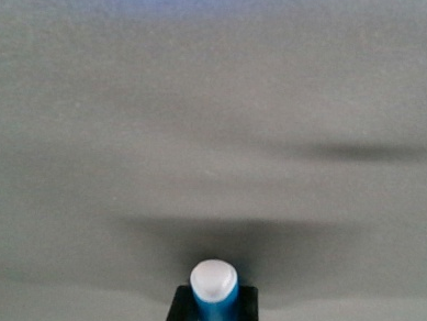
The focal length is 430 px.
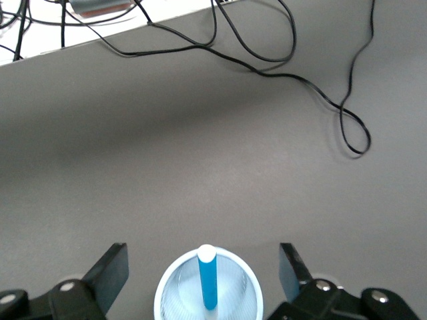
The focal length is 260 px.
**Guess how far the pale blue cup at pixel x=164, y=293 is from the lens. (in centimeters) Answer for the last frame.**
21.3 cm

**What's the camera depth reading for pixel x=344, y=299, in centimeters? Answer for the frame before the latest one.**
15.2 cm

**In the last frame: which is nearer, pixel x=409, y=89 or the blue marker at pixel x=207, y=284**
the blue marker at pixel x=207, y=284

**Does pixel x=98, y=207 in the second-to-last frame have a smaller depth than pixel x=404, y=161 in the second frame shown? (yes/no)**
yes

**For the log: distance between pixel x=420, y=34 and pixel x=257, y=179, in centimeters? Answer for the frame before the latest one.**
5.2 cm

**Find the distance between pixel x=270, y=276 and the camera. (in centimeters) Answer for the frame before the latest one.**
14.5 cm

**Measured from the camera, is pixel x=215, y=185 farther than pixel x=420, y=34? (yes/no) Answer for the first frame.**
yes

